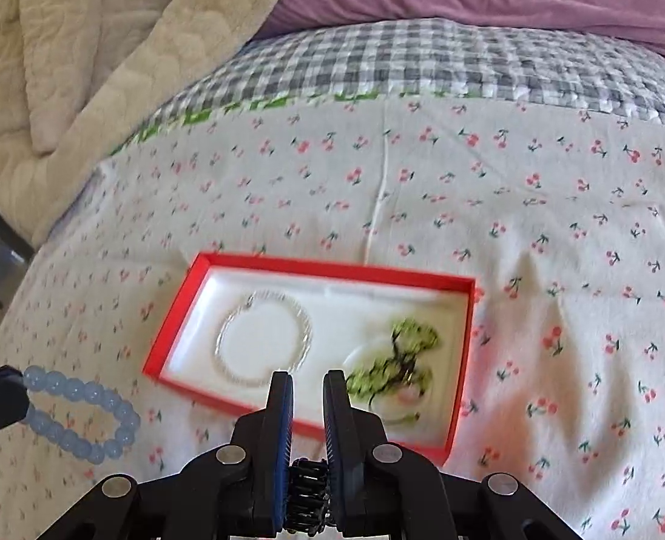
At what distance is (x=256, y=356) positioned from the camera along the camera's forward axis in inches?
8.43

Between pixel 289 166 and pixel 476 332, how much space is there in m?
0.229

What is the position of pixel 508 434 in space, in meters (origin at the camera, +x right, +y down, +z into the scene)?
(0.102, 0.093, 0.182)

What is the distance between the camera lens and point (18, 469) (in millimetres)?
240

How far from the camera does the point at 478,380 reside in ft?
0.688

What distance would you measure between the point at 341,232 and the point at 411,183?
7.9 cm

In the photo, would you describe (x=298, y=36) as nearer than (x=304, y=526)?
No

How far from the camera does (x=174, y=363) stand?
0.217m

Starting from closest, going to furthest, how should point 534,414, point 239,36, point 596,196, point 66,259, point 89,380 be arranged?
point 534,414 → point 596,196 → point 89,380 → point 66,259 → point 239,36

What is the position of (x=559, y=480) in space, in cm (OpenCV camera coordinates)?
(12.2, 10.8, 14.6)

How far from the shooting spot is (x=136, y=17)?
564 mm

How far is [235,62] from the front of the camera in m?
0.470

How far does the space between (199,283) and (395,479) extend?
0.207m

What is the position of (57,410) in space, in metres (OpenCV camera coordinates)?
(-0.258, 0.131, 0.263)

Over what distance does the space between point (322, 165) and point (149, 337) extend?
0.216 meters

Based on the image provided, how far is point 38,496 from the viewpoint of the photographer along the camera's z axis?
213 millimetres

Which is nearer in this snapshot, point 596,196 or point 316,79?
point 596,196

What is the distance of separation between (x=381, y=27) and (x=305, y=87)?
16.4cm

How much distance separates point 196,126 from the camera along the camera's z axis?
38.8 cm

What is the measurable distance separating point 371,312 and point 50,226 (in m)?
0.590

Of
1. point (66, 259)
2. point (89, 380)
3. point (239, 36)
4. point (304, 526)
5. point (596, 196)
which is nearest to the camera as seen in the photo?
point (304, 526)

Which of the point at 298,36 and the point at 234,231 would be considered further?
the point at 298,36

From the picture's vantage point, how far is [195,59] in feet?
1.538
